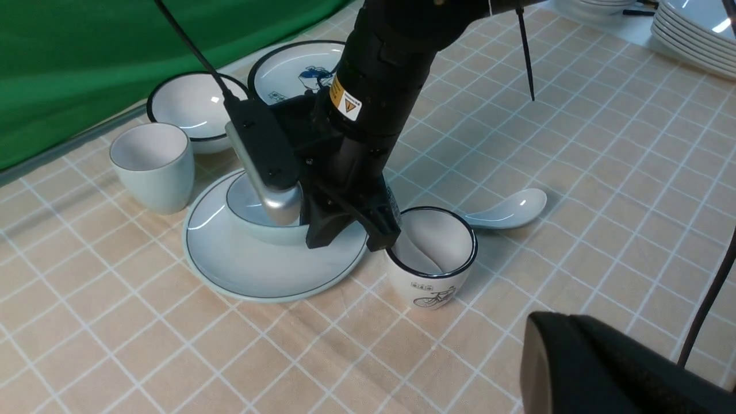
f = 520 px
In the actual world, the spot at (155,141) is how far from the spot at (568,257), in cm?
about 42.5 cm

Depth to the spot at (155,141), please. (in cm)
about 51.6 cm

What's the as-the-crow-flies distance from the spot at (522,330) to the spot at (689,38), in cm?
about 54.6 cm

